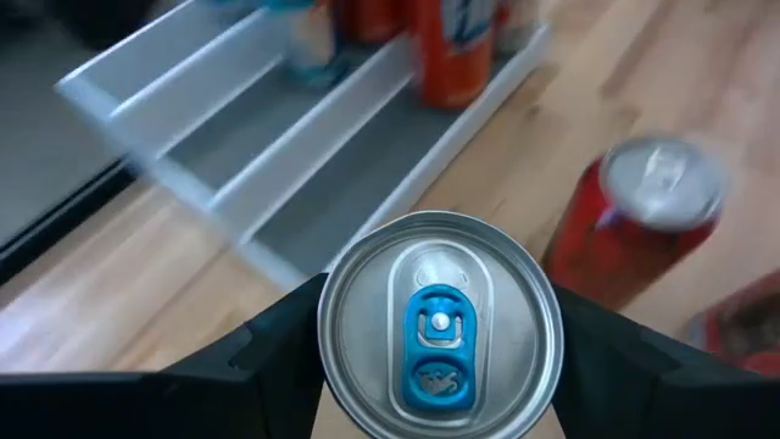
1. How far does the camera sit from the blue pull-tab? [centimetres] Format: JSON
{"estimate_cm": 7.9}
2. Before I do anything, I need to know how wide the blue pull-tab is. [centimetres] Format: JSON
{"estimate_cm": 1.4}
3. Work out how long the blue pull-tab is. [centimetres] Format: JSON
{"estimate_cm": 2.4}
